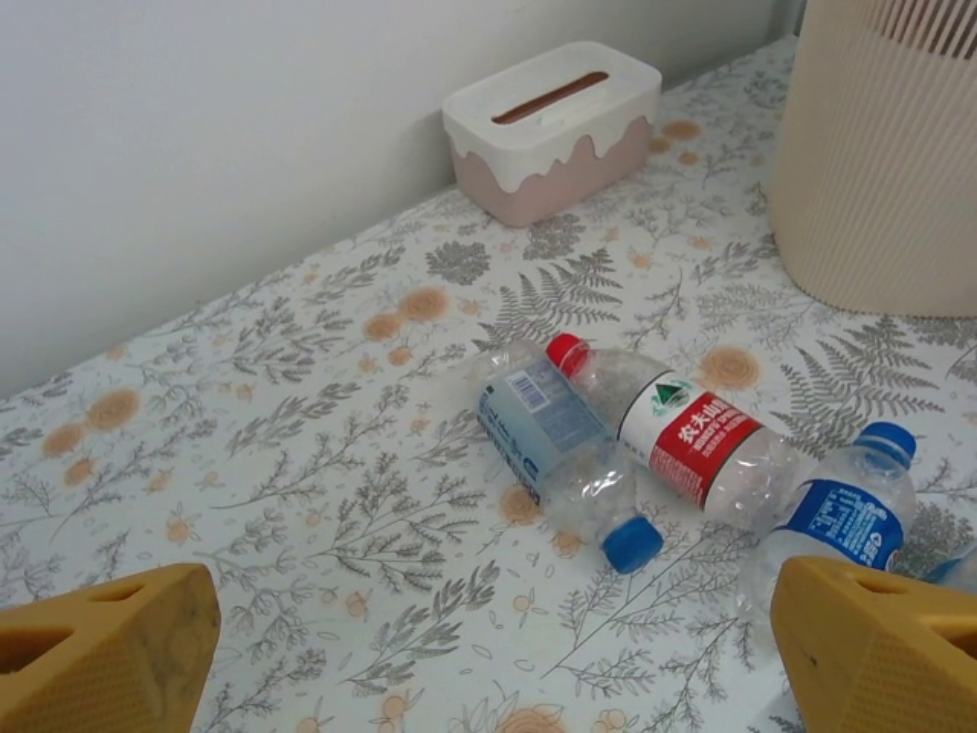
Question: For alignment with the blue-labelled bottle at (852,512), what lateral step should the arm take?
a) 19.0 centimetres to the left
b) 19.0 centimetres to the right
Answer: b

Question: Along the gripper's pointing direction, how far is the fingertip plane from the blue-labelled bottle at (852,512)?
a) 18.2 centimetres
b) 35.4 centimetres
c) 9.4 centimetres
d) 4.8 centimetres
Answer: a

